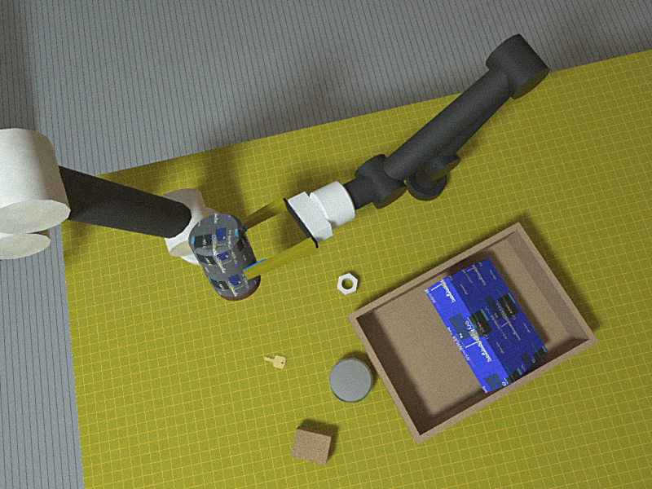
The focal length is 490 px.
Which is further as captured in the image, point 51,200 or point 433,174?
point 433,174

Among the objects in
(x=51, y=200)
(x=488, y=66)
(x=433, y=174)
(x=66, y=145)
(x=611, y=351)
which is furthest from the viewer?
(x=66, y=145)

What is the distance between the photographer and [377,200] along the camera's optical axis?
82.0cm

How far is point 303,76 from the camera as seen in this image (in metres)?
2.048

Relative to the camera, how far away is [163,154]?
200.3 centimetres

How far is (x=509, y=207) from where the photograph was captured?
104.8cm

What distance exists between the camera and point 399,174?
2.669 feet

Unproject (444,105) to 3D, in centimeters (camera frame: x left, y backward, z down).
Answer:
(-26.6, -111.2, -31.2)

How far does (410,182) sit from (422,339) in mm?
323

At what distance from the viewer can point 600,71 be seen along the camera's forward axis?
110.8cm

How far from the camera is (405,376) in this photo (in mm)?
978

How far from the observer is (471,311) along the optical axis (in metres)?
0.855

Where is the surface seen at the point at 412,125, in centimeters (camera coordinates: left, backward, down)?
(-19.4, -110.5, -26.5)

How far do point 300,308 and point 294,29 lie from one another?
1.502 metres

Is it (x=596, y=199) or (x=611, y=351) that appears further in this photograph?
(x=596, y=199)

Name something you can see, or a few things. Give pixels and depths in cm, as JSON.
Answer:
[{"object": "can", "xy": [350, 380], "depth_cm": 95.2}, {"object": "box", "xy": [311, 445], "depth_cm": 92.4}, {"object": "nut", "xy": [342, 279], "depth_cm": 101.3}, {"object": "key", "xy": [277, 361], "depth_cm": 99.9}]

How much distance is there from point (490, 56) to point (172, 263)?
73.4 centimetres

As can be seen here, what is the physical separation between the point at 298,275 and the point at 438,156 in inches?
14.69
